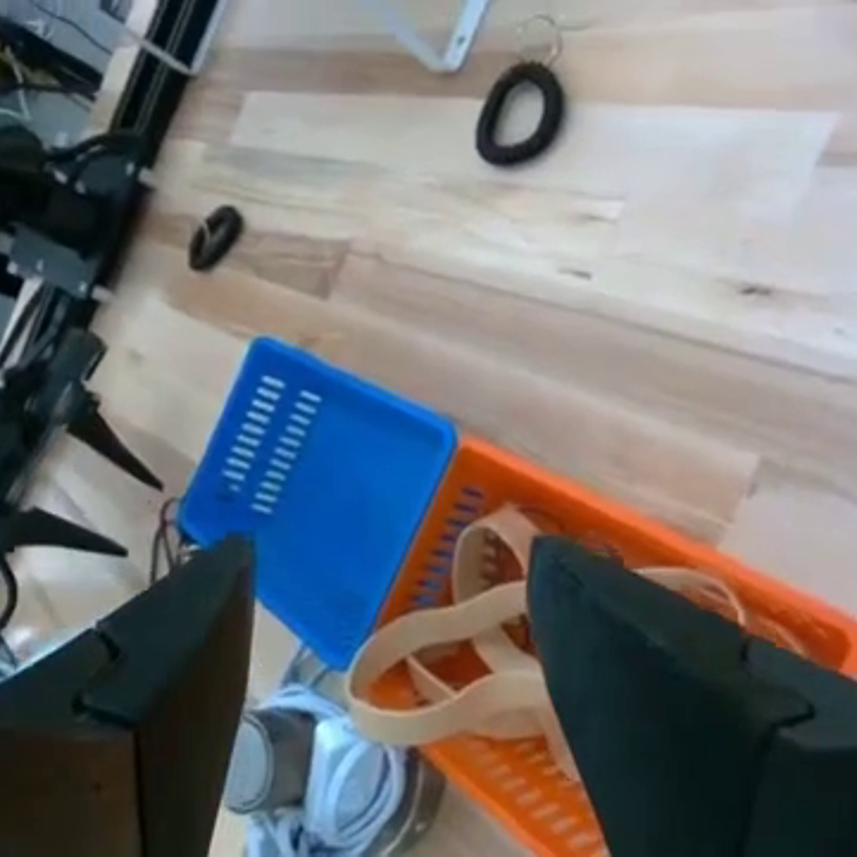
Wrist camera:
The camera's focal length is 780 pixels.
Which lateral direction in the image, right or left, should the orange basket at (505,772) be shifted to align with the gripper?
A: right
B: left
B
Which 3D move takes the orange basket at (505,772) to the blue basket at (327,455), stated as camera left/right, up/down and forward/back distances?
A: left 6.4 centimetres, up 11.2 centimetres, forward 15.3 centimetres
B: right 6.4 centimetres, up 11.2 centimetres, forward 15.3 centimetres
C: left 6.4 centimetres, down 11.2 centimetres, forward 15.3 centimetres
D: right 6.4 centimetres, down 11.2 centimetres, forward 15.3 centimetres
A
